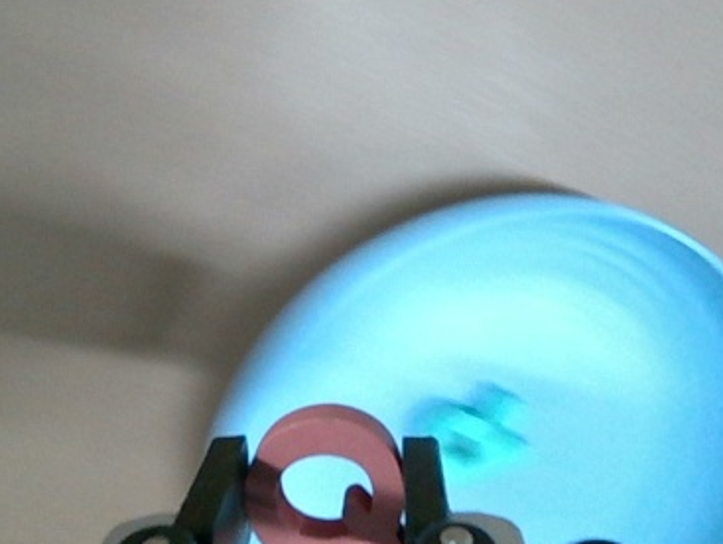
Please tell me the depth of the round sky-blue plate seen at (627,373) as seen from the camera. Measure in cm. Approx. 27.1 cm
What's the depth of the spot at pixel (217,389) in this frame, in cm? Approx. 24.7 cm
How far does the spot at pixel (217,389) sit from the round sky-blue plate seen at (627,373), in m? Approx. 0.141 m
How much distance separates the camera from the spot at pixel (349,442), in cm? Approx. 15.2 cm
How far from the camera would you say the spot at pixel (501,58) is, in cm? Approx. 23.2 cm
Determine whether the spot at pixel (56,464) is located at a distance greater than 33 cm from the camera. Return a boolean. False
